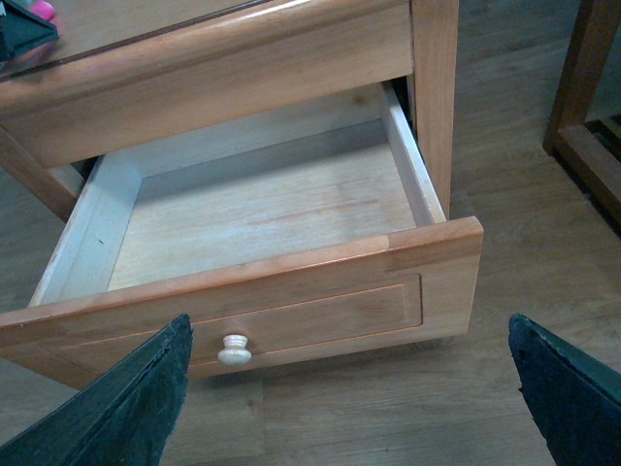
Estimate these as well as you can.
**Question:** What's the depth to the wide honey-coloured wooden drawer seen at (320, 307)?
[A] 49.0 in
[B] 22.9 in
[C] 10.6 in
**Answer:** C

**Question:** Between the point at (531, 112) and the round pale knob seen at (232, 349), which is nearer the lens?
[A] the point at (531, 112)
[B] the round pale knob seen at (232, 349)
**Answer:** B

**Question:** distance from the wide honey-coloured wooden drawer seen at (320, 307) to the round pale knob seen at (232, 349)?
[A] 2.9 in
[B] 1.7 in
**Answer:** A

**Question:** How far would I have to move to get from the point at (460, 272) to the point at (329, 146) in a straight line?
[A] 10.6 in
[B] 18.0 in
[C] 52.0 in
[D] 30.6 in
**Answer:** A

**Question:** whats closer to the camera the point at (577, 162) or the point at (332, 42)
[A] the point at (577, 162)
[B] the point at (332, 42)
**Answer:** B

**Question:** From the camera's viewpoint, is the point at (431, 20) closer in than the point at (460, 272)?
[A] Yes
[B] No
**Answer:** B

**Question:** Give me the difference in range between the point at (329, 146) and the point at (339, 79), the first being farther.
[A] 5.0 in
[B] 15.2 in
[C] 10.5 in
[D] 7.3 in
**Answer:** A

